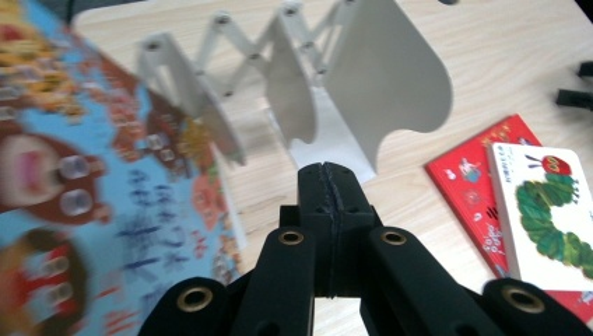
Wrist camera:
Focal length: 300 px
[request] depth check: pixel (448, 198) beyond pixel (435, 44)? Reply YES or NO.
[reply] NO.
[request] depth check: the rack near (350, 91) beyond pixel (409, 24)? Reply YES or NO.
[reply] YES.
[request] depth check: pixel (214, 51) beyond pixel (288, 256)? Reply YES or NO.
[reply] YES.
[request] depth check: pixel (486, 62) beyond pixel (238, 195)? Reply YES or NO.
[reply] YES.
[request] distance pixel (238, 195) and the rack near (350, 91)
Give it in centimeters.
[reply] 17.5 centimeters or so.
